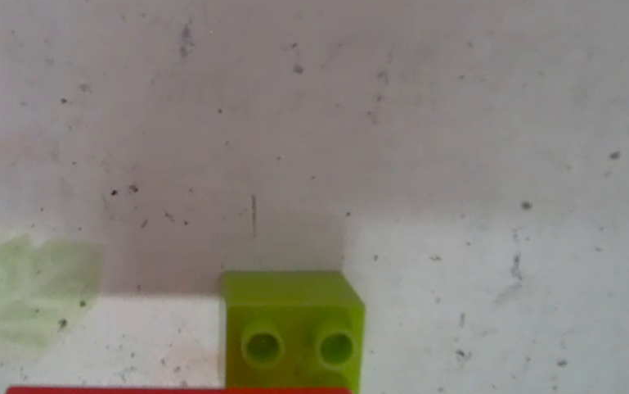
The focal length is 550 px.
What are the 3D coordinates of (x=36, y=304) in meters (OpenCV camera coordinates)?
(-0.073, 0.027, 0.132)

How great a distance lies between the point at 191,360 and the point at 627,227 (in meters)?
0.12

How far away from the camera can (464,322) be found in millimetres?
160

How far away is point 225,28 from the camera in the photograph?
5.02 inches

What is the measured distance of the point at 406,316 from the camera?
0.16 meters

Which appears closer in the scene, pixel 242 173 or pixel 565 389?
pixel 242 173

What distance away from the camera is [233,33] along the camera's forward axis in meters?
0.13

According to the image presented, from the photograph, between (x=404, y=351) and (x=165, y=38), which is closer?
(x=165, y=38)

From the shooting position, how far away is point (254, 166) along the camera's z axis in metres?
0.14

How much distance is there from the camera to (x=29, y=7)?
11.6 cm

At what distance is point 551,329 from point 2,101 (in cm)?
15.2

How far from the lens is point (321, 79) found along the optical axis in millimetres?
136

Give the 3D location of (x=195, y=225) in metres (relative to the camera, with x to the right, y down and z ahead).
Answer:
(-0.031, 0.007, 0.137)

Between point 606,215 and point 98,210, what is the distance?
0.421 ft

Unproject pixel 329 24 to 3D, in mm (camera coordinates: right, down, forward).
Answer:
(2, -38, 133)

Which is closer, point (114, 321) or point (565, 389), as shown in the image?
point (114, 321)

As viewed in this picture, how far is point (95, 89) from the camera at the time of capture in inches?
4.86

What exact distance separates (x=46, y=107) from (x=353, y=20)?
0.08 metres

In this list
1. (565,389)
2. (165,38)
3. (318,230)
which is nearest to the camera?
(165,38)

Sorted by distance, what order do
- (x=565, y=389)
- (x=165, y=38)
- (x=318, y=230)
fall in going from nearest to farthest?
(x=165, y=38) < (x=318, y=230) < (x=565, y=389)

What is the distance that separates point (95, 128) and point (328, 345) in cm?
7.3

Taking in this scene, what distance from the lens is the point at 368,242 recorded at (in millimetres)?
149

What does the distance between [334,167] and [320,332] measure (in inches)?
1.50
